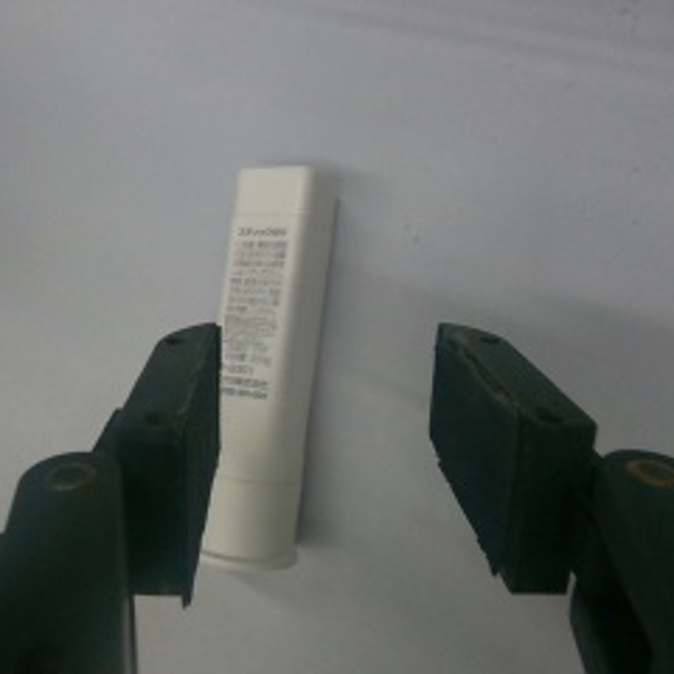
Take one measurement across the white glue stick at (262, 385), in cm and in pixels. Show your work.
Actual size ≈ 9.6 cm
Opposite edges: (241, 568), (289, 167)
Apparent size = √((289 − 241)² + (568 − 167)²) = 404 px
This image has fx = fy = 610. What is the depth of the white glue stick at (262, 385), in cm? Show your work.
Distance from the camera = focal length × actual size ÷ apparent size = 610 × 9.6 ÷ 404 = 14.5 cm
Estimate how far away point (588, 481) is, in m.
0.071
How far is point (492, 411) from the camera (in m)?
0.079
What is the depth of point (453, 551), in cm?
13.4
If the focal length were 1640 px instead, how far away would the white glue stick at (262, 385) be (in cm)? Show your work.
Distance from the camera = focal length × actual size ÷ apparent size = 1640 × 9.6 ÷ 404 = 39.0 cm
